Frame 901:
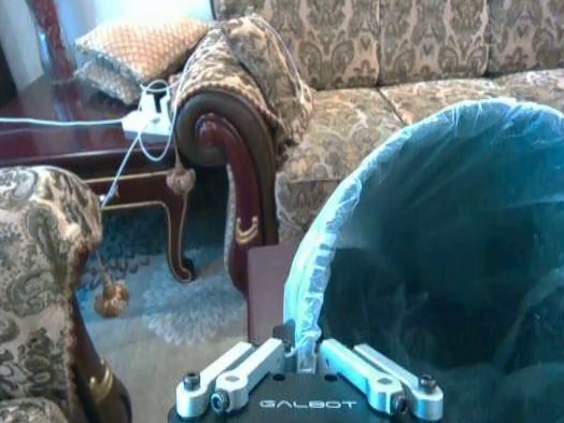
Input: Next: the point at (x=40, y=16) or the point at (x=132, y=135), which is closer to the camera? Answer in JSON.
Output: {"value": "point at (x=132, y=135)"}
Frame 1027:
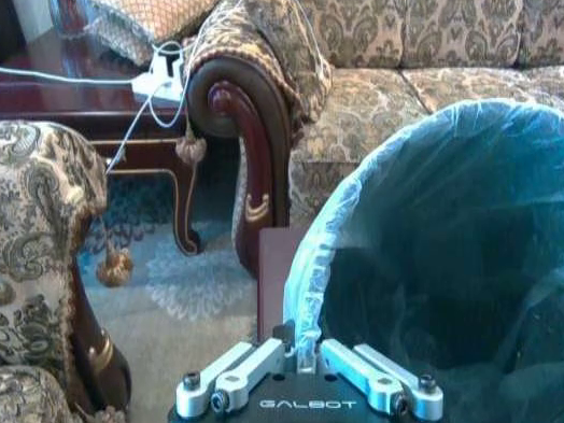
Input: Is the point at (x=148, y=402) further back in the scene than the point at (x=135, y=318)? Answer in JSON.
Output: {"value": false}
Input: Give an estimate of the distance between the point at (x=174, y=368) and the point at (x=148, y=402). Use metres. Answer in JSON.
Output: {"value_m": 0.11}
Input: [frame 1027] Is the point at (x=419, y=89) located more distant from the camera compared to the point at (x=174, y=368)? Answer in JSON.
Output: {"value": true}
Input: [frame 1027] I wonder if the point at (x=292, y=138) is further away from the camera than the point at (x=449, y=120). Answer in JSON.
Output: {"value": true}
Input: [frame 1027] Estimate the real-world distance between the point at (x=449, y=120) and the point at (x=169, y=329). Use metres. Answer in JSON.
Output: {"value_m": 1.17}
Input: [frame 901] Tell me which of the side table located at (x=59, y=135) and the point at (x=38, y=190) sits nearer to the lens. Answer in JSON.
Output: {"value": "point at (x=38, y=190)"}
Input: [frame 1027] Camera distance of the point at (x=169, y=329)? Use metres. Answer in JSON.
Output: {"value_m": 1.21}
